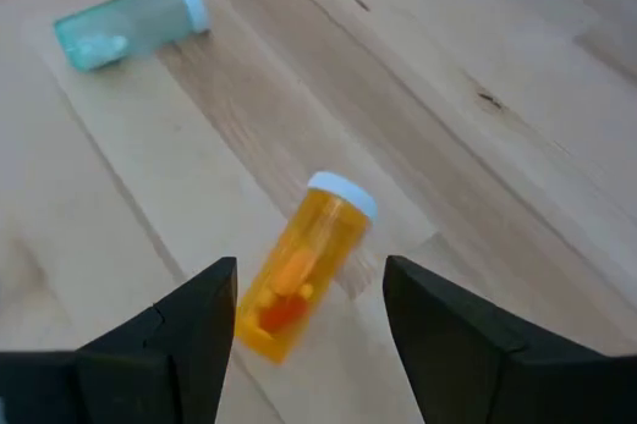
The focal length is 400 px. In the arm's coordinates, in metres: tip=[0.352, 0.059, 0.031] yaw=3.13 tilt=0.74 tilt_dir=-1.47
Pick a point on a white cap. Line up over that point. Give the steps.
White cap: at (325, 181)
Spot straight below the gripper: (314, 286)
Error right in the picture ≈ 0.005 m
Error up in the picture ≈ 0.034 m
Picture right, in the arm's axes = (cos(yaw), sin(yaw)) = (cos(3.13), sin(3.13)) = (-1.000, 0.012)
Picture up, in the arm's axes = (-sin(yaw), cos(yaw)) = (-0.012, -1.000)
Move = error right × picture right + error up × picture up = 0.005 × (-1.000, 0.012) + 0.034 × (-0.012, -1.000) = (-0.005, -0.034) m
Target = tip + move = (0.352, 0.059) + (-0.005, -0.034) = (0.347, 0.025) m
Length of the move = √((-0.005)² + (-0.034)²) = 0.034 m
Lined up before moving (within 0.02 m)? 0.034 ≥ 0.02, so no
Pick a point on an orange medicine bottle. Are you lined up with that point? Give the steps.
Orange medicine bottle: at (331, 221)
Spot straight below the gripper: (314, 286)
Error right in the picture ≈ 0.006 m
Error up in the picture ≈ 0.020 m
Picture right, in the arm's axes = (cos(yaw), sin(yaw)) = (cos(3.13), sin(3.13)) = (-1.000, 0.012)
Picture up, in the arm's axes = (-sin(yaw), cos(yaw)) = (-0.012, -1.000)
Move = error right × picture right + error up × picture up = 0.006 × (-1.000, 0.012) + 0.020 × (-0.012, -1.000) = (-0.006, -0.020) m
Target = tip + move = (0.352, 0.059) + (-0.006, -0.020) = (0.346, 0.039) m
Length of the move = √((-0.006)² + (-0.020)²) = 0.021 m
Lined up (within 0.02 m)? 0.021 ≥ 0.02, so no
